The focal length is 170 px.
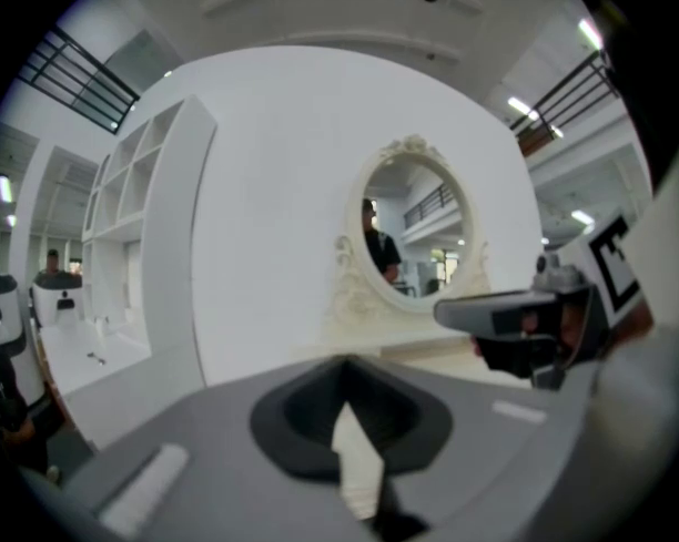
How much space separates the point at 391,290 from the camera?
53.2cm

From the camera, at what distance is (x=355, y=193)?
0.54m

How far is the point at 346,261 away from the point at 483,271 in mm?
550

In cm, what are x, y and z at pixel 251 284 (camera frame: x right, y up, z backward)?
(-33.8, -5.0, -60.0)

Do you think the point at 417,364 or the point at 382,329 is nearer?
the point at 417,364

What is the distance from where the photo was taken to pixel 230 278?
1.975 ft

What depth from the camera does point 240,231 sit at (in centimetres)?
60.7

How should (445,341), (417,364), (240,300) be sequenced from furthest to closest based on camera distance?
1. (240,300)
2. (445,341)
3. (417,364)

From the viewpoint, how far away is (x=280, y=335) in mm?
592

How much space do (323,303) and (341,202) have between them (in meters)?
0.38

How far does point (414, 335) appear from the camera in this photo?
1.511ft

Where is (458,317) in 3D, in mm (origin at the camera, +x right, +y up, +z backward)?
(101, -39, -121)

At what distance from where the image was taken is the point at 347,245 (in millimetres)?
541

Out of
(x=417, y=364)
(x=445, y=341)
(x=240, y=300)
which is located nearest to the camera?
(x=417, y=364)

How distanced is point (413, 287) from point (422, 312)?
0.09m

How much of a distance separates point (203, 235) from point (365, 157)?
75.7 centimetres

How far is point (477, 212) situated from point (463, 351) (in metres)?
0.55

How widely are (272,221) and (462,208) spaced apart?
0.76 m

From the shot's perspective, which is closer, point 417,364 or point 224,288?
point 417,364

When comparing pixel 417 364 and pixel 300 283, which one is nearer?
pixel 417 364

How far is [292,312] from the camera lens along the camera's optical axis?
0.59 meters

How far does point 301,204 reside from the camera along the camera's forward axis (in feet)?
1.98

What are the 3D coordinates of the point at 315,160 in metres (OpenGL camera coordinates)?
(-0.098, 0.450, -0.606)
